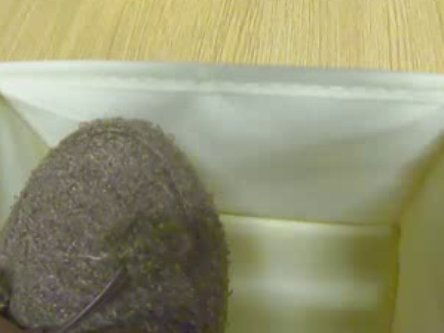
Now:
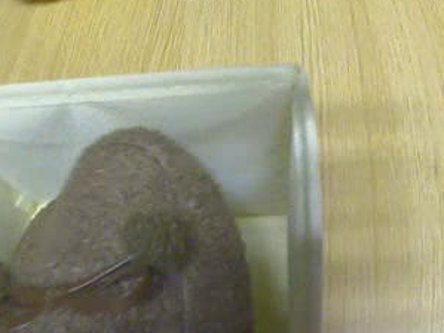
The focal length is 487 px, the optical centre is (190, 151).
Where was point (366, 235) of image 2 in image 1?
out of view
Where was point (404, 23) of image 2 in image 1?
out of view
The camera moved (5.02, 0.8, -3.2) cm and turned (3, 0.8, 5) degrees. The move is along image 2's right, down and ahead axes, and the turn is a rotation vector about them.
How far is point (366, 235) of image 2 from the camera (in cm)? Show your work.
In image 1: out of view, so can't triangulate
Depth: about 30.3 cm
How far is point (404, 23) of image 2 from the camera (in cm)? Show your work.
In image 1: out of view, so can't triangulate
Depth: about 38.5 cm
